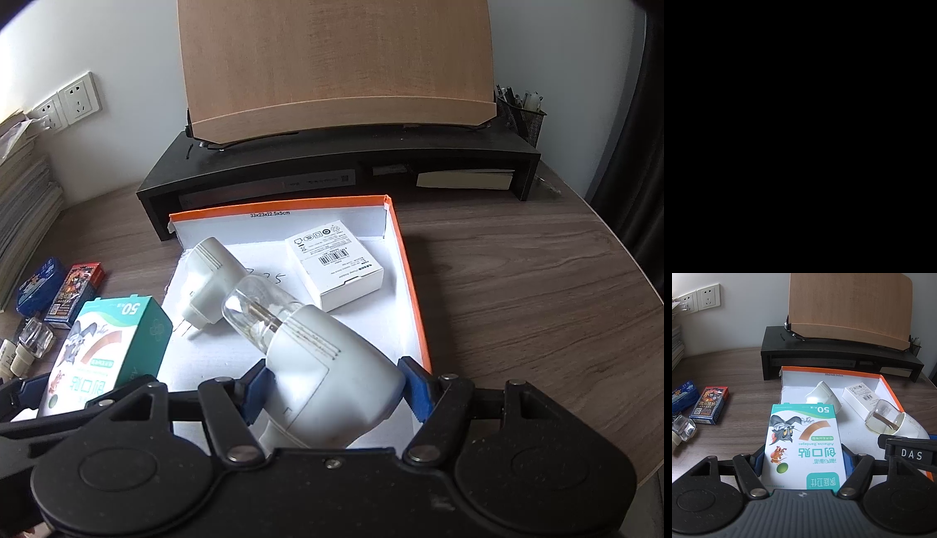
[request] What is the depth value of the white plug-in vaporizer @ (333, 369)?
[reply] roughly 108 mm
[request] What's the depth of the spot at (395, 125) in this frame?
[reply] roughly 334 mm
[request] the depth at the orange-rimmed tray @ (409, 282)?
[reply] roughly 213 mm
